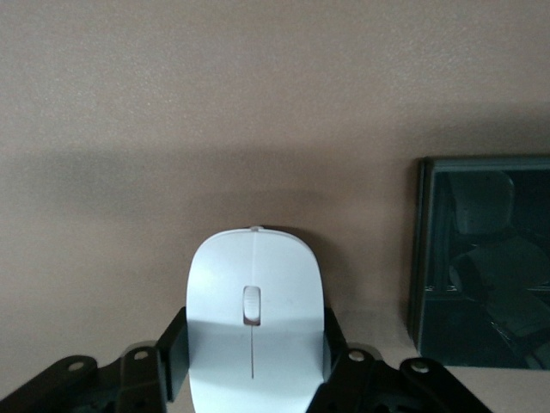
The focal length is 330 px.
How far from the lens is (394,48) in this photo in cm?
12.0

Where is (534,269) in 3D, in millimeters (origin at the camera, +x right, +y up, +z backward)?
(97, -22, -125)

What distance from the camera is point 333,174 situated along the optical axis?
133 millimetres

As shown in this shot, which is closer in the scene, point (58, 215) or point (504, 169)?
point (504, 169)

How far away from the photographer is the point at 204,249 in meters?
0.13

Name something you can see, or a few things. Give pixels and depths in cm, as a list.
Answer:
- mouse (253, 318): 12.9 cm

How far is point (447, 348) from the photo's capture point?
0.443 ft

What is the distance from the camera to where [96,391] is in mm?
103

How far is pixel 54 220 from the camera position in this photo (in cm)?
15.1

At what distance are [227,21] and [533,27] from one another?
0.11 m

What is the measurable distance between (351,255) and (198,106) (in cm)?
8.8

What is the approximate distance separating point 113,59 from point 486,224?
15.6 centimetres

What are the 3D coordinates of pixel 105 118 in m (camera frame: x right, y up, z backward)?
(-0.071, 0.038, -0.137)

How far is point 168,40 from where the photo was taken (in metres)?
0.13

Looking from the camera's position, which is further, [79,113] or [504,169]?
[79,113]

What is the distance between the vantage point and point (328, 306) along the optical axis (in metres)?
0.15

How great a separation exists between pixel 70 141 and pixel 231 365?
11.5 cm
